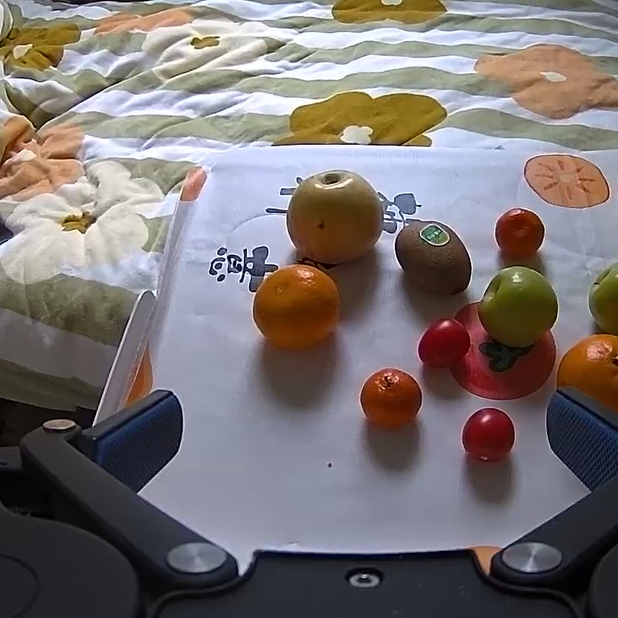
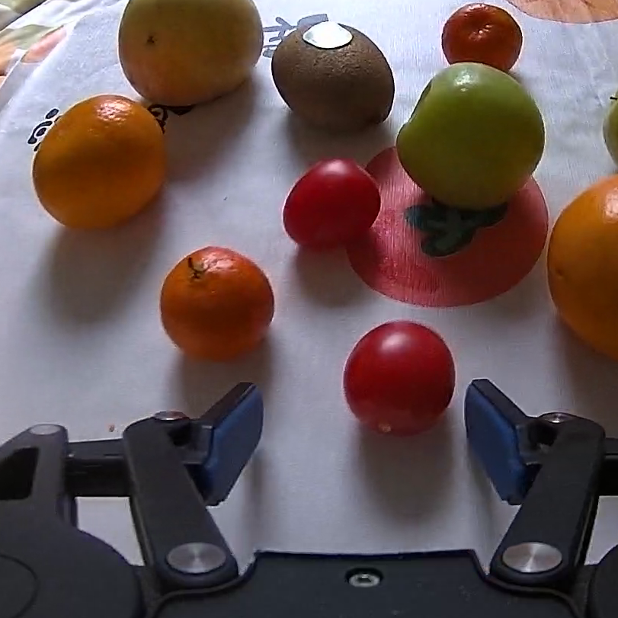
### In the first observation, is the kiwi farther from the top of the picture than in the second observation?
yes

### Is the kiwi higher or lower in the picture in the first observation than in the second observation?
lower

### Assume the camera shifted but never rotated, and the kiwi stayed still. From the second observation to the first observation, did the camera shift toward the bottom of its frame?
no

